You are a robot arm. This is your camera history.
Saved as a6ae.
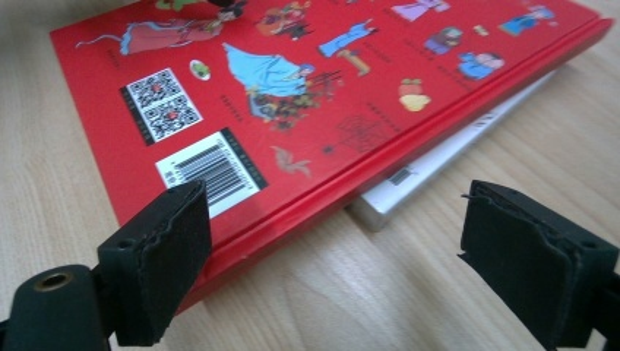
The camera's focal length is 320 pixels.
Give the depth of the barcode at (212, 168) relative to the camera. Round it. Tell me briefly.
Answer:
It's roughly 4 inches from the lens.
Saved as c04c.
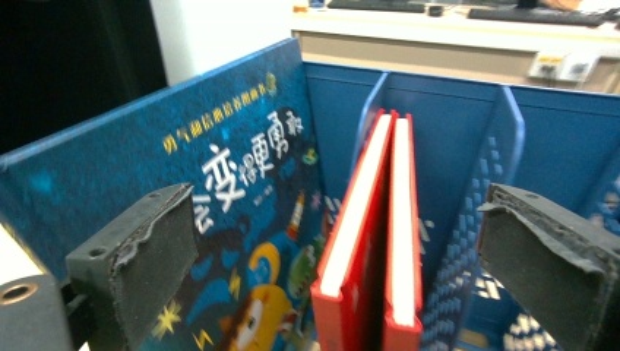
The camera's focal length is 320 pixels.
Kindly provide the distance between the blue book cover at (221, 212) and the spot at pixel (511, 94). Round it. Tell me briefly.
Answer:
Somewhere around 8 inches.
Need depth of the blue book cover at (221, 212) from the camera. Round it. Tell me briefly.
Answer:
About 7 inches from the camera.
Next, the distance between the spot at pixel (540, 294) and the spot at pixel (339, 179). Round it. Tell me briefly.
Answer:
I get 10 inches.
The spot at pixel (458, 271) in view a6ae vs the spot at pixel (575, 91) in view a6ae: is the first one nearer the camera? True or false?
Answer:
true
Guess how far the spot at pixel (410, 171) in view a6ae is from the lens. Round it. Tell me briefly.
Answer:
It's 5 inches away.
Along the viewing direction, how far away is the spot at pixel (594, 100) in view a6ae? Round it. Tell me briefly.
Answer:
I'd estimate 7 inches.
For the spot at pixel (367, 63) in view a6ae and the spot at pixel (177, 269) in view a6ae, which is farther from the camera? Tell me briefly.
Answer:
The spot at pixel (367, 63) in view a6ae.
